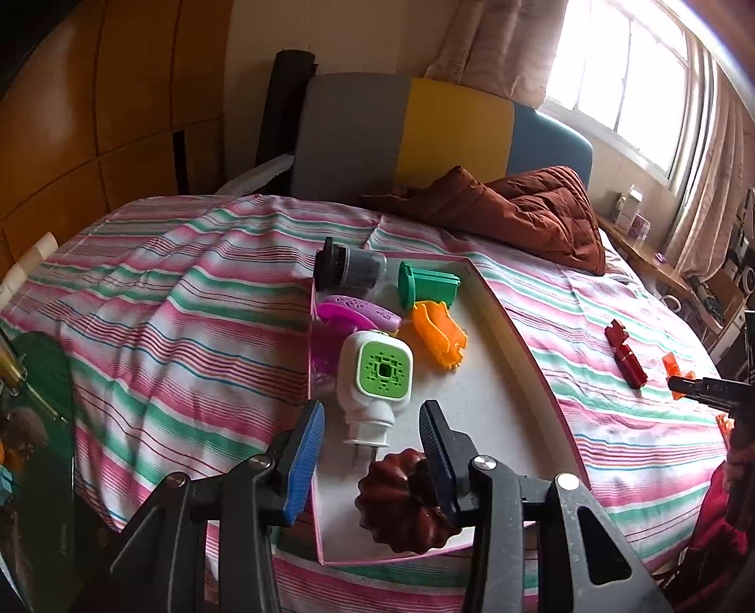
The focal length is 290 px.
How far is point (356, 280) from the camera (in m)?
0.291
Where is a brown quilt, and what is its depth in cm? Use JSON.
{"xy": [510, 212], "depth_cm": 43.3}
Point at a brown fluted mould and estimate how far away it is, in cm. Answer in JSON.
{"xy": [401, 507], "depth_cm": 12.8}
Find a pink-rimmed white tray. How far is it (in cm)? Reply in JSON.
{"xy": [511, 332], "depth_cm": 26.3}
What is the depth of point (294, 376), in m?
0.231
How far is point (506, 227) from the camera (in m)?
0.440
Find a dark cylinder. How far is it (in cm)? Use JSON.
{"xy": [347, 269], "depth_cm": 28.2}
